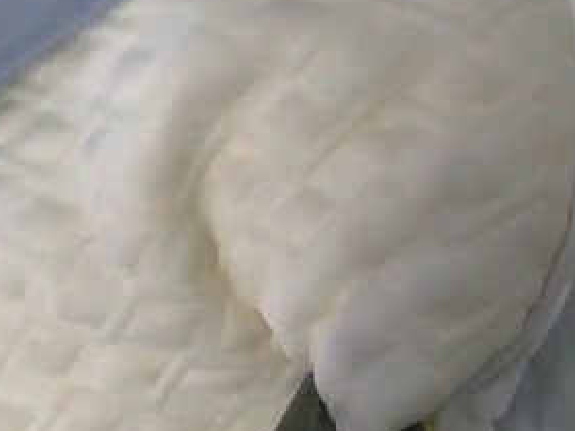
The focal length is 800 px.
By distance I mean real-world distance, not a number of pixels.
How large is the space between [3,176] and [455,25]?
0.123m

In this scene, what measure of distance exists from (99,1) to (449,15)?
0.092 m

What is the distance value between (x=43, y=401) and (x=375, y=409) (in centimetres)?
11.4

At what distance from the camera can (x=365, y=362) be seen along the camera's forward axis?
0.130 m

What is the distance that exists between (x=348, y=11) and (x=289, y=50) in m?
0.015

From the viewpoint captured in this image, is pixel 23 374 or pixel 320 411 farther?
pixel 23 374

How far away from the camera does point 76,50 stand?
0.705 feet

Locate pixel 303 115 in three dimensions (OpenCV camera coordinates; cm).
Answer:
(0.4, -2.1, 17.3)

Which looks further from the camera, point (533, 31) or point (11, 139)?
point (11, 139)

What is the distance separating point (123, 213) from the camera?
0.197m

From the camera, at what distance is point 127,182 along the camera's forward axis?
0.647 ft

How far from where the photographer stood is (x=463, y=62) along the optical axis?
16.3cm

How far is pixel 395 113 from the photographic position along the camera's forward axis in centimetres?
16.2

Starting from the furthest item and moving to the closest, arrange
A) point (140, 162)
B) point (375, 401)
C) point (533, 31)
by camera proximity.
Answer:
point (140, 162)
point (533, 31)
point (375, 401)

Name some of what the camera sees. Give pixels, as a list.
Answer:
- pillow [361,195]

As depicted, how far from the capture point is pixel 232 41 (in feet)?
0.619

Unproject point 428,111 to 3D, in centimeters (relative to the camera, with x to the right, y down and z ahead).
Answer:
(2.8, -2.0, 15.9)

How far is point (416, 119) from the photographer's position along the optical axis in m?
0.159
